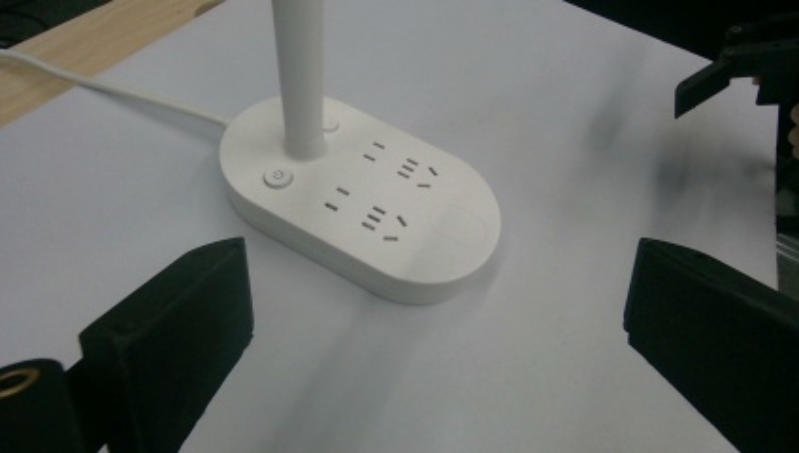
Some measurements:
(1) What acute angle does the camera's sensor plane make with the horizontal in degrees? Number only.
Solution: 33
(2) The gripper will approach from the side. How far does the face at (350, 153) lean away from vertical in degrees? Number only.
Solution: 89
